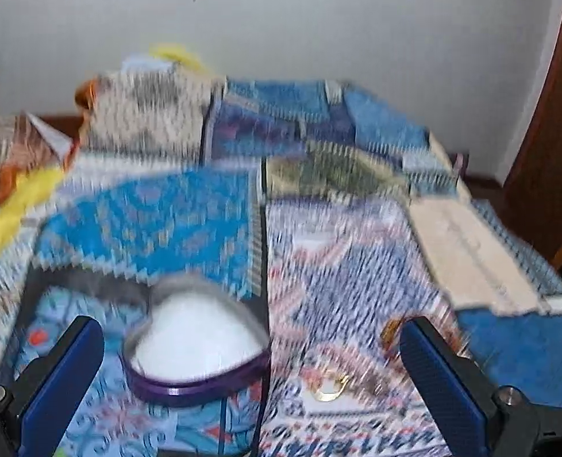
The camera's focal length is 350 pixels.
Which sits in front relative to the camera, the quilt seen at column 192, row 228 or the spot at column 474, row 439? the spot at column 474, row 439
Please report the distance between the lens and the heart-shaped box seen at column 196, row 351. roughly 227mm
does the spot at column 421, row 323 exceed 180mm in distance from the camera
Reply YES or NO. NO
